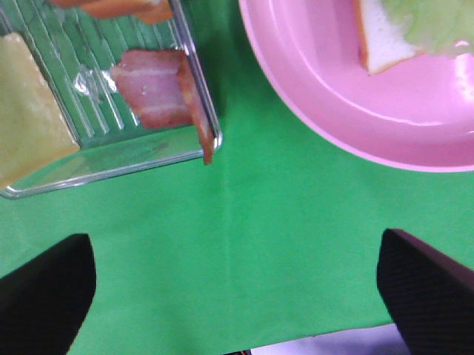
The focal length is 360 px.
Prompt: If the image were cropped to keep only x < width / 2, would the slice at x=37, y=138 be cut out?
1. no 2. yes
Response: 1.

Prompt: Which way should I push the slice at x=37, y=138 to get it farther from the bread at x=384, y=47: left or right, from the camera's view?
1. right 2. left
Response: 2.

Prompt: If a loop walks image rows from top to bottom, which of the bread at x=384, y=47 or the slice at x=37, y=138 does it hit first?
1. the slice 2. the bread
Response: 2.

